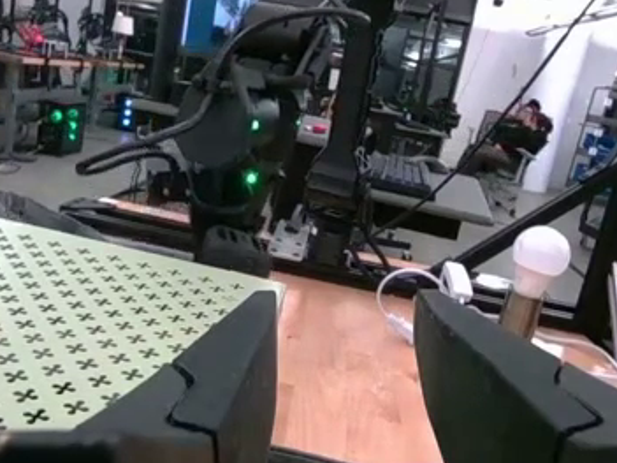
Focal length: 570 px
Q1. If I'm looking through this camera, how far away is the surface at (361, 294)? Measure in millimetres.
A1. 749 mm

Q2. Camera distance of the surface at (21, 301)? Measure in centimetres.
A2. 23.5 cm

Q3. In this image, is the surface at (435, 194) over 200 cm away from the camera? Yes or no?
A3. No

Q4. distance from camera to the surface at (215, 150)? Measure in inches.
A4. 17.0 in

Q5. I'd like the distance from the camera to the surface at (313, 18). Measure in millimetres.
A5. 471 mm

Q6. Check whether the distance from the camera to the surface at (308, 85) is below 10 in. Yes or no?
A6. No

